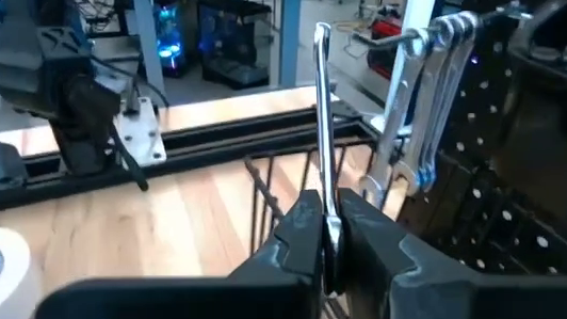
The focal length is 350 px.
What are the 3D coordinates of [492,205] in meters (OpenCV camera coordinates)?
(0.150, 0.033, 0.243)

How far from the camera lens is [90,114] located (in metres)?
0.355

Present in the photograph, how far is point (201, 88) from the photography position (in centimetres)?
218.2

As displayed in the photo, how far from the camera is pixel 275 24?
6.959ft

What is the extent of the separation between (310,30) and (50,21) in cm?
323.9

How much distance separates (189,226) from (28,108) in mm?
196

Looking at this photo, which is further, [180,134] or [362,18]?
[362,18]

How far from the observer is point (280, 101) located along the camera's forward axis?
0.602 metres

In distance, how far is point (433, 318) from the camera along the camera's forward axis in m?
0.045

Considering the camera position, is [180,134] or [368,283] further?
[180,134]

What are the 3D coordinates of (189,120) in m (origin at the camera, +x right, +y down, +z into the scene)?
(-0.148, -0.062, 0.542)

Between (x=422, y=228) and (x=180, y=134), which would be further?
(x=180, y=134)

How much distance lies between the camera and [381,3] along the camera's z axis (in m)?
3.786

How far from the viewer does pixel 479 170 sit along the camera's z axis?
250 mm

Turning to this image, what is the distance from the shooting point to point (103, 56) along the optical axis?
93.25 inches

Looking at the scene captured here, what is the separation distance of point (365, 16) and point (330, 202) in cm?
412.3

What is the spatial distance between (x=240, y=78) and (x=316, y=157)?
179.5 cm

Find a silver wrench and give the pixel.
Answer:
(322,120)
